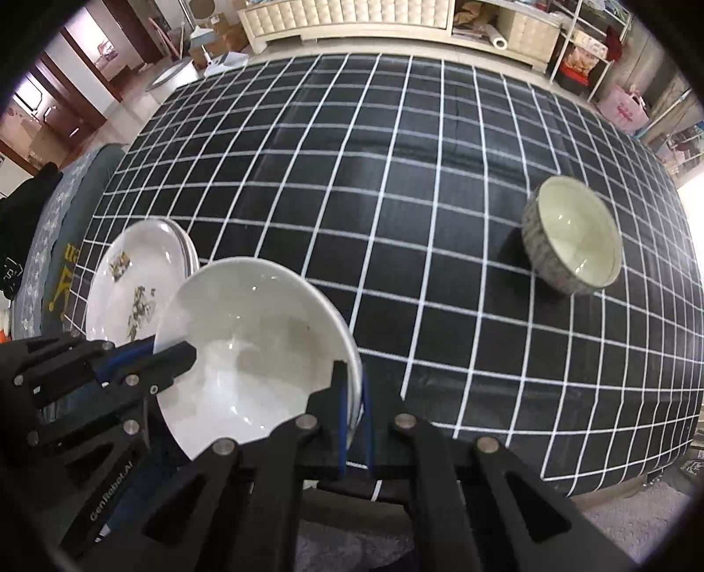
[request] Could you estimate how far the point at 285,77 is from the camera?
[1] 18.1cm
[2] 28.6cm
[reply] [2] 28.6cm
[request] Okay, the point at 434,83 versus the point at 513,350: which one's closer to the camera?
[1] the point at 513,350
[2] the point at 434,83
[reply] [1] the point at 513,350
[request] Which is nearest the camera out of the point at 482,261 and the point at 267,335?
[1] the point at 267,335
[2] the point at 482,261
[reply] [1] the point at 267,335
